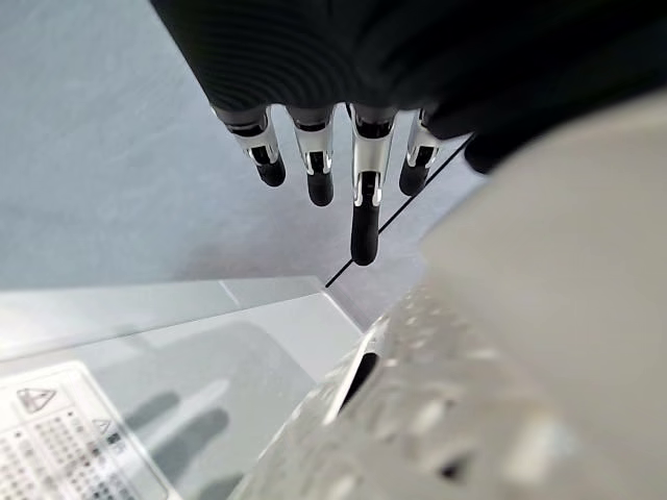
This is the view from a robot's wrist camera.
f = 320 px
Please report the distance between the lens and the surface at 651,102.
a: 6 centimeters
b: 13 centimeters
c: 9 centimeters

a

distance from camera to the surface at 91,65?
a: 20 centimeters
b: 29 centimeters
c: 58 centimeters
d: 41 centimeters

c

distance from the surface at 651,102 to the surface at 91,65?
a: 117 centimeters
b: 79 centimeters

b

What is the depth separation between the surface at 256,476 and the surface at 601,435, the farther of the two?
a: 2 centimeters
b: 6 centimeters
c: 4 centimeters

a

